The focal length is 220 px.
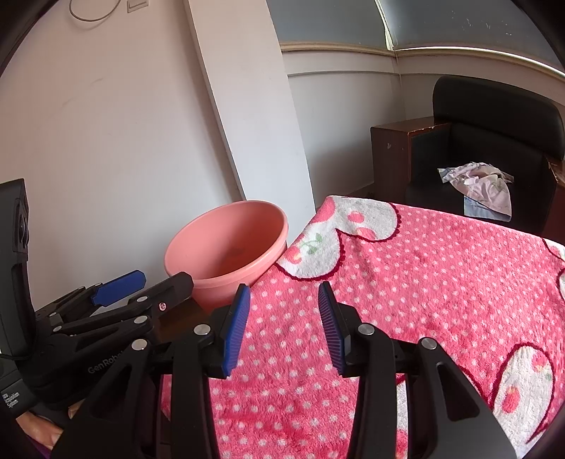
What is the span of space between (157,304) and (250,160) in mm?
689

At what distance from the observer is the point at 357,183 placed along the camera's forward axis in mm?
1327

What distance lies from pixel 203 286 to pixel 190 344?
21.7 centimetres

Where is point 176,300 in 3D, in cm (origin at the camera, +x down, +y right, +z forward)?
(4.6, -7.3, 13.0)

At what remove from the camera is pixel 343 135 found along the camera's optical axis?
1.12 meters

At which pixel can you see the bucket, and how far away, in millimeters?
(226, 244), 485 millimeters

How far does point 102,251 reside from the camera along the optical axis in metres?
0.70

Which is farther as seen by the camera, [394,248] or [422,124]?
[422,124]

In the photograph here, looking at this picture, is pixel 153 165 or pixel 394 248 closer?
pixel 394 248

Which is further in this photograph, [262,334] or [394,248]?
[394,248]

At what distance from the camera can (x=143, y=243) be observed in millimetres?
780

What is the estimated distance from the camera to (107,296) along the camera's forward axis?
0.14 meters

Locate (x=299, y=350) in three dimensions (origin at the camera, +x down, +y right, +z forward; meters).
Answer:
(0.121, 0.016, 0.201)

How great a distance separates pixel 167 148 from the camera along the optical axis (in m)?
0.68

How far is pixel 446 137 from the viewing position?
748 mm

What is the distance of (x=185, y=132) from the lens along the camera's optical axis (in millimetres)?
680

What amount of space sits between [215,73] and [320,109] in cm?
62.5

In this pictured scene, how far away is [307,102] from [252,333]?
1.06m
